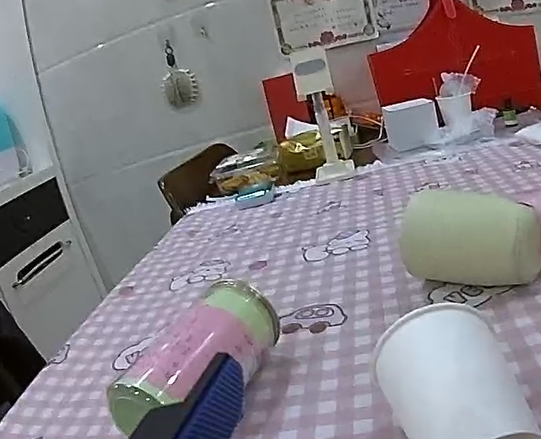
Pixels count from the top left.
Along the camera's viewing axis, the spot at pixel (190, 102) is 1.43 meters out.
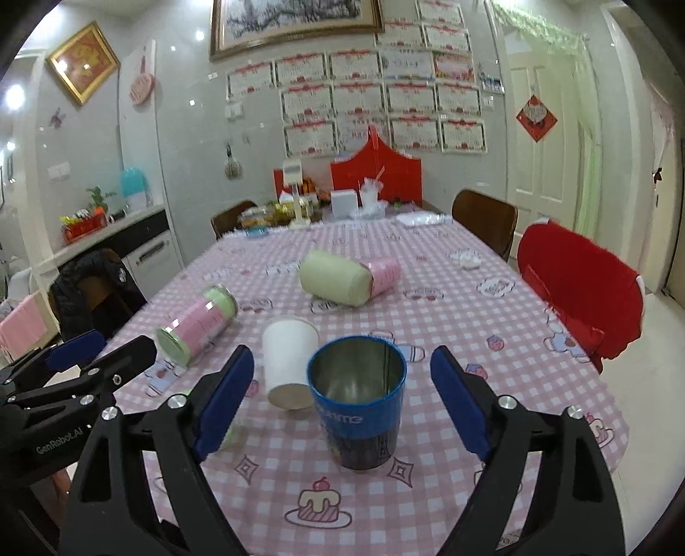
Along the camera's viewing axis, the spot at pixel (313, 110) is 1.15 meters out.
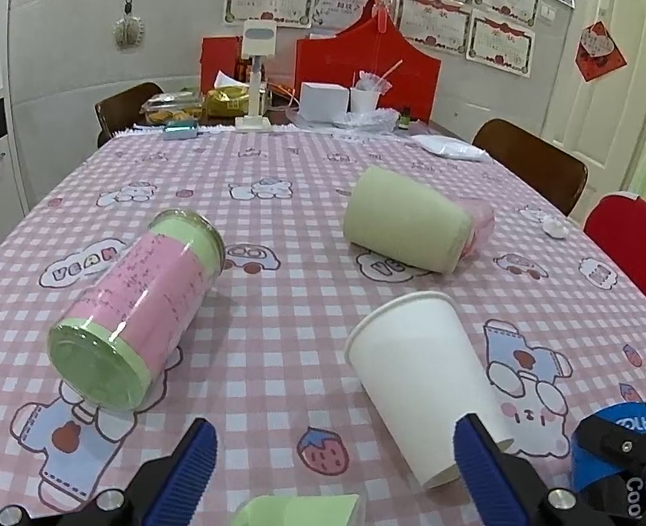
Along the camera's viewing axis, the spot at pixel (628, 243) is 0.58 meters out.
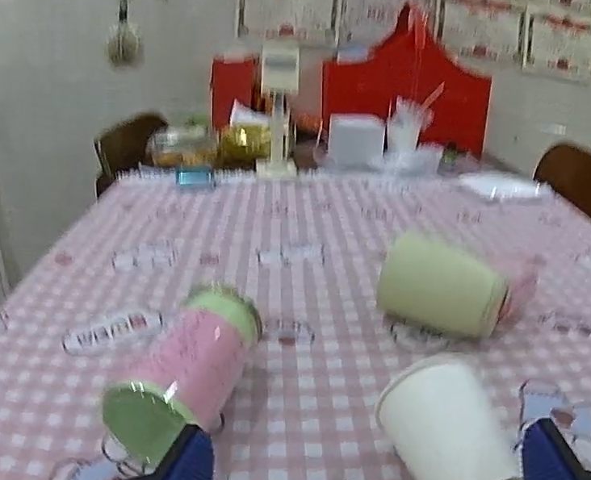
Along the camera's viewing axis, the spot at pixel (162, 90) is 1.34 meters out.
